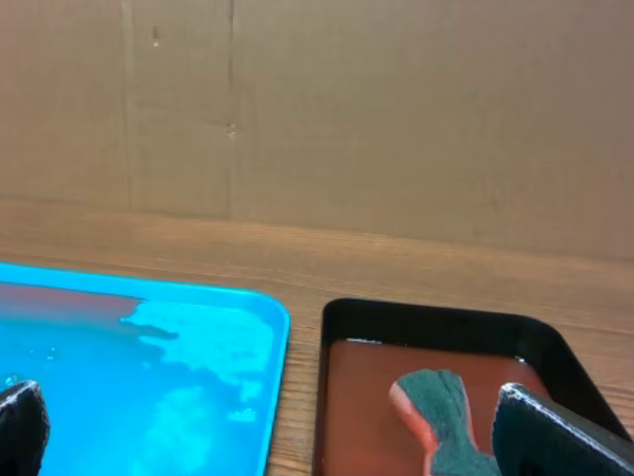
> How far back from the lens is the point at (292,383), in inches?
14.4 in
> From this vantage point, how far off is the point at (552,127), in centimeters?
57.3 cm
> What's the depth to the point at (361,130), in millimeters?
593 mm
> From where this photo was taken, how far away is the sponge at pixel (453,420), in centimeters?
31.2 cm
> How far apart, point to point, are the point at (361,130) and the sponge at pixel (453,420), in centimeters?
38.0 cm
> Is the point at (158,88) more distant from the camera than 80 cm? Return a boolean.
False
